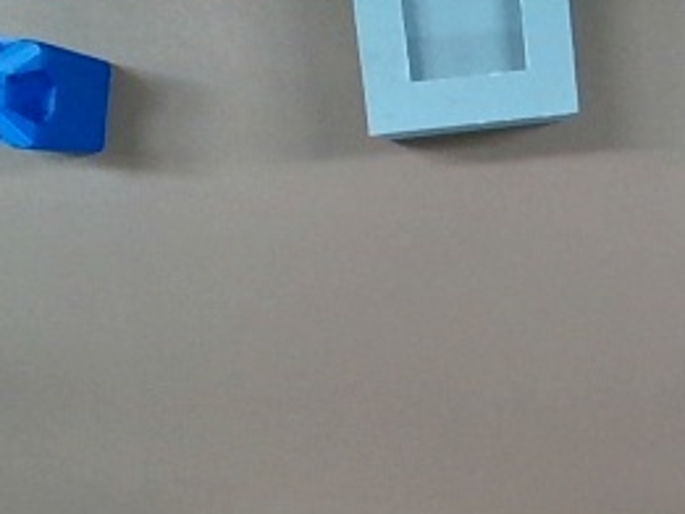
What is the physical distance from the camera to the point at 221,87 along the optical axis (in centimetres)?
52.7

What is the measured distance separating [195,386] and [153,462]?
1.87 inches

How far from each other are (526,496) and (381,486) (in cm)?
7.7

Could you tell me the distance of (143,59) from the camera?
53.1cm

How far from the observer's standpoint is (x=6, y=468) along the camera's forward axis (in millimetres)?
557

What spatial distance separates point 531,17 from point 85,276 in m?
0.264

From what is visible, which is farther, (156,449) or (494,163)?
(156,449)

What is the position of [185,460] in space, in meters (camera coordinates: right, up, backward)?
(-0.082, -0.108, -0.544)

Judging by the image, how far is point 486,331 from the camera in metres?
0.518

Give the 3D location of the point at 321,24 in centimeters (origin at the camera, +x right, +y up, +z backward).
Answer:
(-0.9, 11.4, -51.8)

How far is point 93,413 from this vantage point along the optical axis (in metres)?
0.548

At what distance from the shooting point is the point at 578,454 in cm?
51.6

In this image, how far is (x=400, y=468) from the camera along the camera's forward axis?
0.529 m

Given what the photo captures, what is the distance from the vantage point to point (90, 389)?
54.8 cm

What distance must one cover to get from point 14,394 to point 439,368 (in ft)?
0.730

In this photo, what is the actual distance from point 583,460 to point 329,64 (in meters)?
0.241

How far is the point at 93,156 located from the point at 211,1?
3.85 inches

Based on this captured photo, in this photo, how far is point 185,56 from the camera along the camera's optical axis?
0.528 metres

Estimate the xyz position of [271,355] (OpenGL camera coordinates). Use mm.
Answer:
(-36, -52, -534)
